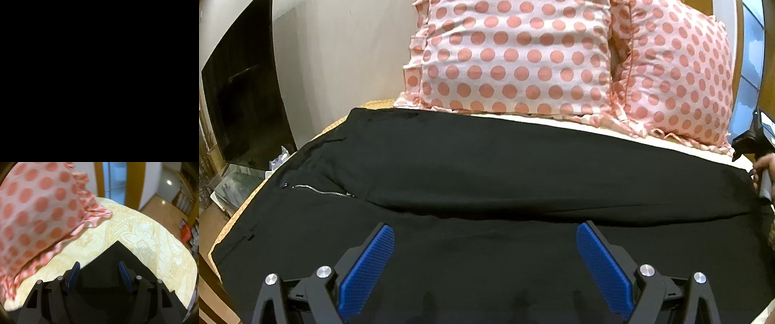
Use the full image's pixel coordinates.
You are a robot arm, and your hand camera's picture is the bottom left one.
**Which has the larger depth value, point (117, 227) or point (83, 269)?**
point (117, 227)

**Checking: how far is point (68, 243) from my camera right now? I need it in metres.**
0.175 metres

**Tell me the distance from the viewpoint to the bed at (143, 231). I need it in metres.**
0.179 metres

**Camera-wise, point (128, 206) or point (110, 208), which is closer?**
point (110, 208)

